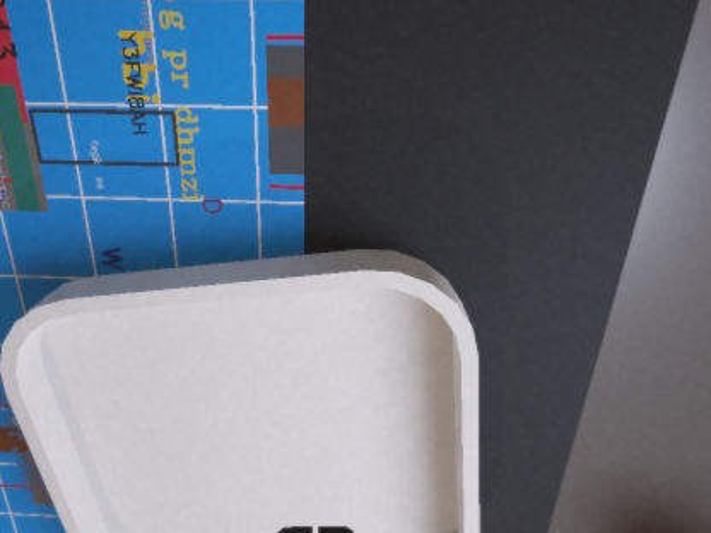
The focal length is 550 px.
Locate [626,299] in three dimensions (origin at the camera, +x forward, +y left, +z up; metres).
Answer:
(1.167, -0.546, -0.071)

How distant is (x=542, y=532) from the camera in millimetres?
303

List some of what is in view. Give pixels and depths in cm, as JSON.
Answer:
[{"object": "tray", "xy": [257, 434], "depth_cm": 27.2}]

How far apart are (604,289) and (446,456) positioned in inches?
4.30

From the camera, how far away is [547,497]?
0.963 ft

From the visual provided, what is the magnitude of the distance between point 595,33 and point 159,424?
0.253 metres

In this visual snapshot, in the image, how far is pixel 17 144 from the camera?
0.721 feet

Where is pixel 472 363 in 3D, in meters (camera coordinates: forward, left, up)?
(0.232, -0.048, -0.041)

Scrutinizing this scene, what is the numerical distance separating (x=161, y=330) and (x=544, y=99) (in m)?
0.187

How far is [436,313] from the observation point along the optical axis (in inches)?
9.73

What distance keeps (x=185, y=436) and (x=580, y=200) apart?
213mm

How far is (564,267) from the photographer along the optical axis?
24.5cm

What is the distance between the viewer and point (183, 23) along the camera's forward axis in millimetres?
205

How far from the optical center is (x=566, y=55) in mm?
213

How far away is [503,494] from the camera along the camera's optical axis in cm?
29.3
